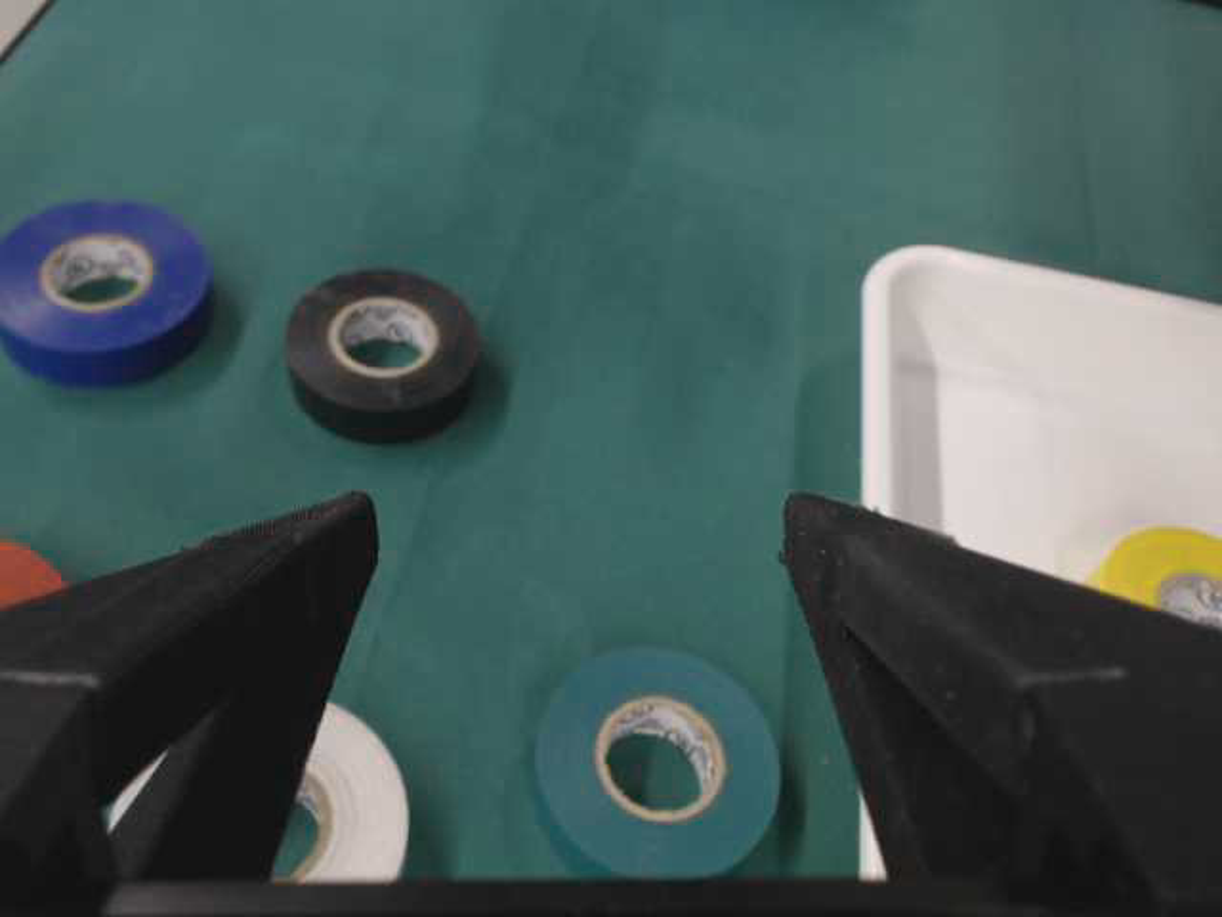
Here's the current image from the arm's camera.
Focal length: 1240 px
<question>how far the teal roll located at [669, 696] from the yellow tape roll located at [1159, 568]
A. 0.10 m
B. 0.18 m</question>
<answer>B. 0.18 m</answer>
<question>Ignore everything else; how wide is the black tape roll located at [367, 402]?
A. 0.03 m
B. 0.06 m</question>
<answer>B. 0.06 m</answer>
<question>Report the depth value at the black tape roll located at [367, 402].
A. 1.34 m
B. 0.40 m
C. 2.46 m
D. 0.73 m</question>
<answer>B. 0.40 m</answer>
